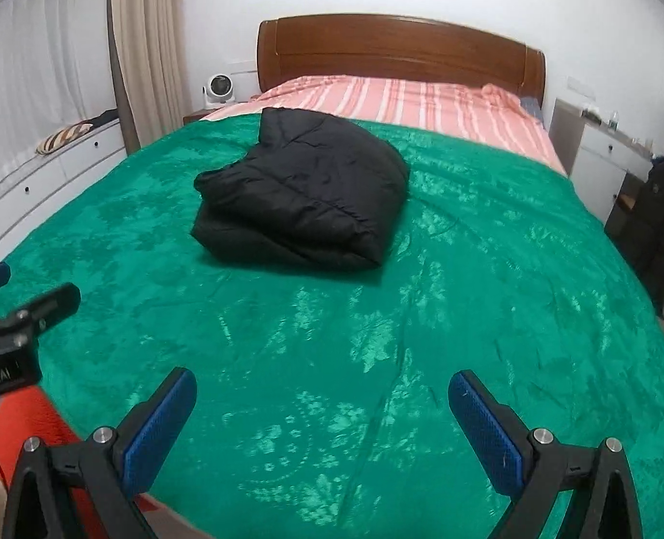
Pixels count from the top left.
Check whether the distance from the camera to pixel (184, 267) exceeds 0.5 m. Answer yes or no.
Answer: no
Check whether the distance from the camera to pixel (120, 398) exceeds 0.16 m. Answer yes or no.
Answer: yes
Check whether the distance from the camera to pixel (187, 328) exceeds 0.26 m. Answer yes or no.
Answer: yes
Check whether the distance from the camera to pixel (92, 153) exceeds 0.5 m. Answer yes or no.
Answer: yes
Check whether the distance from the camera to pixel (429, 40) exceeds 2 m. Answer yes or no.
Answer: no
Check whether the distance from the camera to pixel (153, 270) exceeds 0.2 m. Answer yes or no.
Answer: yes
